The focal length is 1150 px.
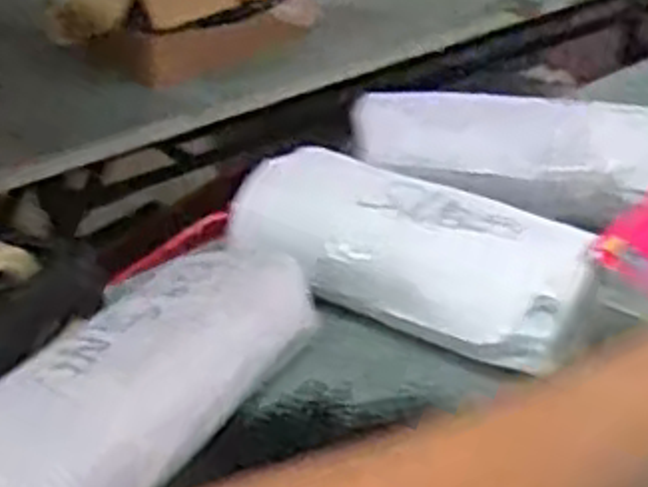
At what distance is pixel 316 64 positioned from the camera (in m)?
1.742

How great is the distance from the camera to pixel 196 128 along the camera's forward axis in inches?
65.97

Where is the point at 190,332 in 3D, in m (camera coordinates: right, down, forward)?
(-0.083, 0.055, 0.718)

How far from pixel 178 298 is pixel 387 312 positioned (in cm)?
16.8

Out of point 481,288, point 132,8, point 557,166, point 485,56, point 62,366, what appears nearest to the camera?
point 62,366

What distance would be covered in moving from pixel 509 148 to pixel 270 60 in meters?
0.816

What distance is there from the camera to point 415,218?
0.816 m

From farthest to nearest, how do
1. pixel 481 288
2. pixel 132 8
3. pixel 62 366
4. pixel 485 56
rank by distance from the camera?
pixel 485 56 → pixel 132 8 → pixel 481 288 → pixel 62 366

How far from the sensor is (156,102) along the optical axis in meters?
1.610

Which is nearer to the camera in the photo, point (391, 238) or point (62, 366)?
point (62, 366)

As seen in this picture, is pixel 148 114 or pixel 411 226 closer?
pixel 411 226

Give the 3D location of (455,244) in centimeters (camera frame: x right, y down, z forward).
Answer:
(9.1, 0.1, 79.2)

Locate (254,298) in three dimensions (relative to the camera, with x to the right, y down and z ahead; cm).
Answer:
(-4.5, 3.6, 74.6)

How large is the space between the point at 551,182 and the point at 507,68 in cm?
114.8

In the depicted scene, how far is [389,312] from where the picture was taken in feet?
2.688

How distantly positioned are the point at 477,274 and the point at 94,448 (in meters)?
0.273

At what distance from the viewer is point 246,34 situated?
164.8cm

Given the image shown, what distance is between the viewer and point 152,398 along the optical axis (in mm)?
705

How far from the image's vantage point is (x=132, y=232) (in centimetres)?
171.3

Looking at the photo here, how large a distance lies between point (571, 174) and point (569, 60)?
121.9 centimetres

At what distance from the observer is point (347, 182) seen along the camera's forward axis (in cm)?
84.2

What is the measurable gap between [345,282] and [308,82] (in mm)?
938

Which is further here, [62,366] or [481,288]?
[481,288]
